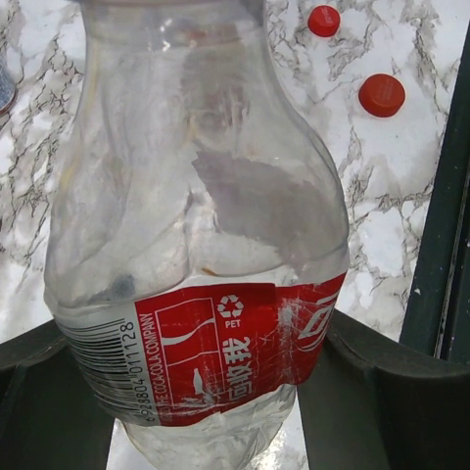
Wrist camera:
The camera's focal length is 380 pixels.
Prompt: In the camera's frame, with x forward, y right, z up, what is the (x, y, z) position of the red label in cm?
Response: (7.8, 0.0, -2.1)

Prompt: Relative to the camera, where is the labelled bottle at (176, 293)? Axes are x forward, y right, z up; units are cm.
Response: (7.4, -1.0, -1.0)

